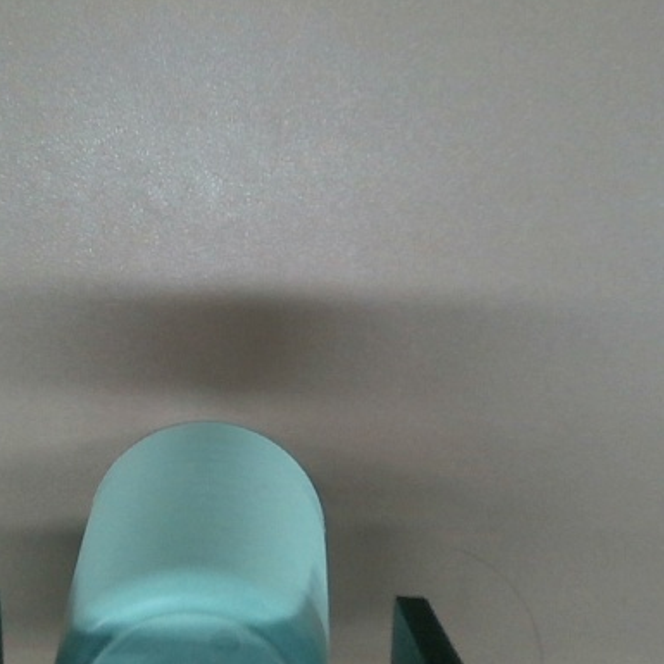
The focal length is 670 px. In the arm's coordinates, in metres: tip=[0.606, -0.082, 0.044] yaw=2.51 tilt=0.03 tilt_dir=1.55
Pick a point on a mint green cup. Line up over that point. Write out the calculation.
Mint green cup: at (192, 618)
Going straight down, the gripper lands at: (203, 612)
Offset right in the image ≈ 0.000 m
Offset up in the image ≈ 0.017 m
Image right, in the arm's axes = (cos(yaw), sin(yaw)) = (cos(2.51), sin(2.51)) = (-0.807, 0.590)
Image up, in the arm's axes = (-sin(yaw), cos(yaw)) = (-0.590, -0.807)
Move = offset right × image right + offset up × image up = 0.000 × (-0.807, 0.590) + 0.017 × (-0.590, -0.807) = (-0.010, -0.014) m
Goal = tip + move = (0.606, -0.082) + (-0.010, -0.014) = (0.596, -0.096) m
Distance to move = √((-0.010)² + (-0.014)²) = 0.017 m
Lined up before the move (within 0.02 m)? 0.017 < 0.02, so yes
